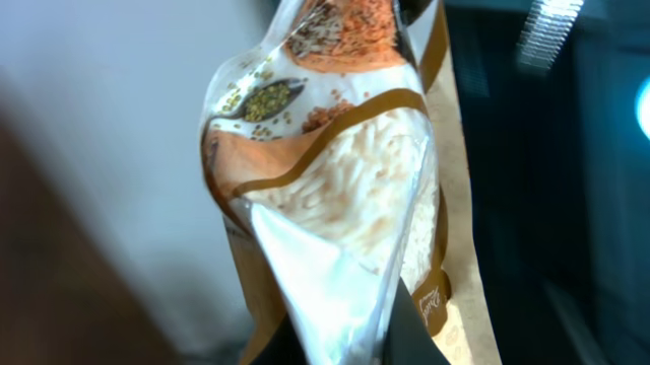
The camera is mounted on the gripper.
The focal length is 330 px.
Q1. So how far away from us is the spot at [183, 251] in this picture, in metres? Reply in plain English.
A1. In camera coordinates, the spot at [183, 251] has a depth of 0.545 metres.

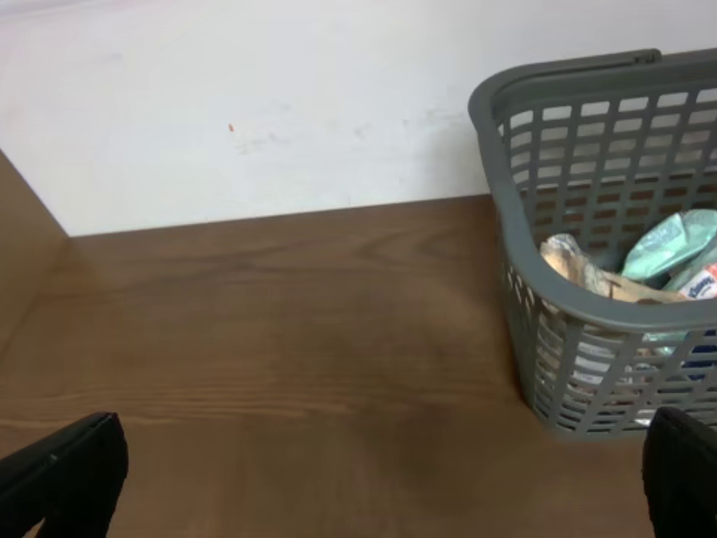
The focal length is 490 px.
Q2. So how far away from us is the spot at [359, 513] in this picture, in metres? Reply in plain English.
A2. In camera coordinates, the spot at [359, 513] has a depth of 0.475 metres.

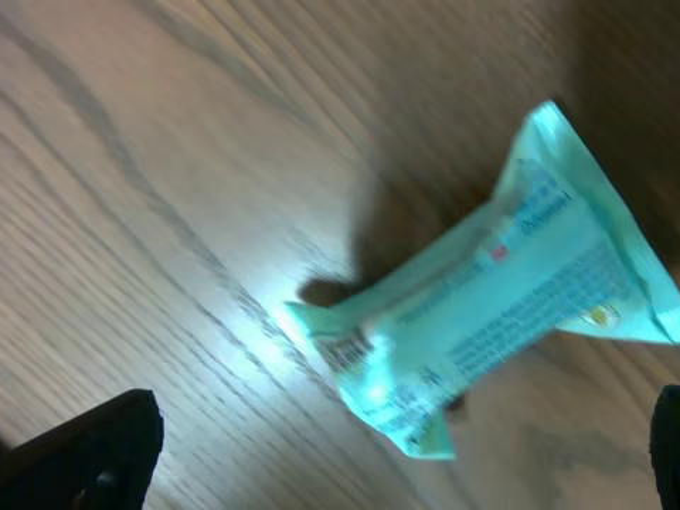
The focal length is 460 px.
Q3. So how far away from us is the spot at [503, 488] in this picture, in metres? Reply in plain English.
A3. In camera coordinates, the spot at [503, 488] has a depth of 0.180 metres.

